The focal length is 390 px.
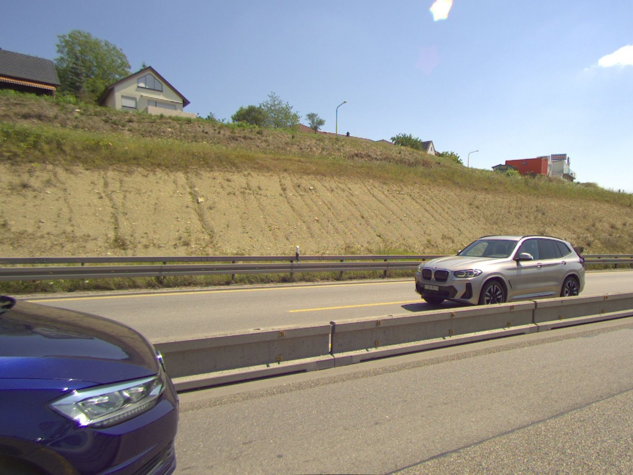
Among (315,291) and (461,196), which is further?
(461,196)

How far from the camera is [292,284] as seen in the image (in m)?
12.2

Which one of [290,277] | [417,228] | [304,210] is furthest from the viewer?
[417,228]

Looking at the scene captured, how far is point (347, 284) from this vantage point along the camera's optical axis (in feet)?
41.6

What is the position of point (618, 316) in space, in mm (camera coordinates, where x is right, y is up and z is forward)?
(6111, -1546, 7515)

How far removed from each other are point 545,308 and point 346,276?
8.05m

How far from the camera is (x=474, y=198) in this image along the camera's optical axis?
31.3 meters

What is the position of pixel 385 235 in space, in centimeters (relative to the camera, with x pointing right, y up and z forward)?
(384, 13, 2158)

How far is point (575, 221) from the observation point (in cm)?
3450

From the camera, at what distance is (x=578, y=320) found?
7.11 metres

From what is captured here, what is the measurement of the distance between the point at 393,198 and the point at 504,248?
15975 millimetres

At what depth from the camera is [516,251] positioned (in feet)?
29.6

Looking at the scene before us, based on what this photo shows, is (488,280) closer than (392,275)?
Yes

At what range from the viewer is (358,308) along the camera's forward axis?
8.23 meters

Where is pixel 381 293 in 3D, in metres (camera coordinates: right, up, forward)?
(1.76, -1.44, 10.38)

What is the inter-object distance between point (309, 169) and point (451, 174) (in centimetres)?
1481

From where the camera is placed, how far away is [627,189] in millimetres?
52663

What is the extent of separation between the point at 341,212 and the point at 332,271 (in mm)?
8432

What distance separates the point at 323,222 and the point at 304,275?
745cm

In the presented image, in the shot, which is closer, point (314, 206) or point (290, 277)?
point (290, 277)

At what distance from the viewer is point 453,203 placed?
28758 millimetres

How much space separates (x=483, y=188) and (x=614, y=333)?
30.6 m

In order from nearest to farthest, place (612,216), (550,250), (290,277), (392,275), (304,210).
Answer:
(550,250), (290,277), (392,275), (304,210), (612,216)
